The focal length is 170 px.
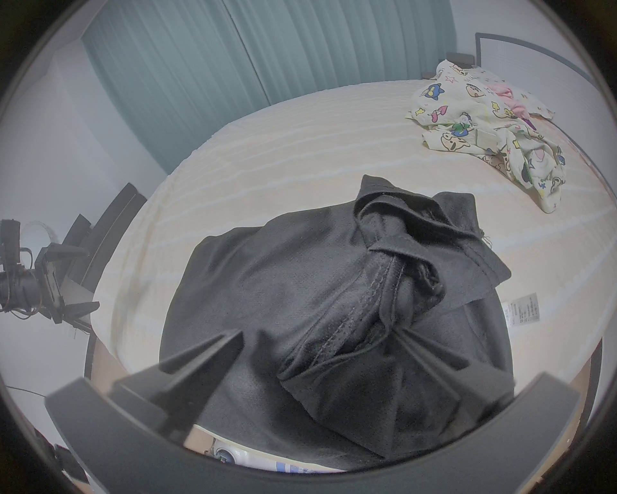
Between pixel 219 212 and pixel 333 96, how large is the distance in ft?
2.48

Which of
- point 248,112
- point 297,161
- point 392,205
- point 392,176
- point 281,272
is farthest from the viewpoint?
point 248,112

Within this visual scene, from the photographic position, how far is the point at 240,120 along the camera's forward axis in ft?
3.01

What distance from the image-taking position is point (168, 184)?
526 millimetres

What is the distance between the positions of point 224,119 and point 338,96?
124.1 centimetres

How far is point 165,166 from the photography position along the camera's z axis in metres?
1.56

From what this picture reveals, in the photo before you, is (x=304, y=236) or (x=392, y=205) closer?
(x=392, y=205)

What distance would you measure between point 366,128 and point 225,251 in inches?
13.82

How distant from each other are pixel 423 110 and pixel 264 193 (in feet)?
1.16

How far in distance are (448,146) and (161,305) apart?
48.4 centimetres

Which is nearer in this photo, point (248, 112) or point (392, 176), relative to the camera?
point (392, 176)

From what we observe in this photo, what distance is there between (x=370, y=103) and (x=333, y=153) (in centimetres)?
37.1

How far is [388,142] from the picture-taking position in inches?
9.49

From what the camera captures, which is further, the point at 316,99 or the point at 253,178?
the point at 316,99

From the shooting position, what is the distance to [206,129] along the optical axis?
50.13 inches

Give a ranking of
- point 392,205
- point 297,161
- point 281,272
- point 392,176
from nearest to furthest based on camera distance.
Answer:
point 392,205, point 281,272, point 392,176, point 297,161

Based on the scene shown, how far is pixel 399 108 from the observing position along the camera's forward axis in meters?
0.34

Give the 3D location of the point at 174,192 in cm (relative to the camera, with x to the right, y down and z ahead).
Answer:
(-42.5, -17.4, 42.6)

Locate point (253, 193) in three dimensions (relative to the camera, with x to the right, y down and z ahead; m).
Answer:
(-0.088, -0.086, 0.253)

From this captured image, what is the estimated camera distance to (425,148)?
0.21 m

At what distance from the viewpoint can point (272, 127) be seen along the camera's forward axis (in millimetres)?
472

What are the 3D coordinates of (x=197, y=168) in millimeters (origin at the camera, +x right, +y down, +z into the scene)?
(-388, -277, 484)

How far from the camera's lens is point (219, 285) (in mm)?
140
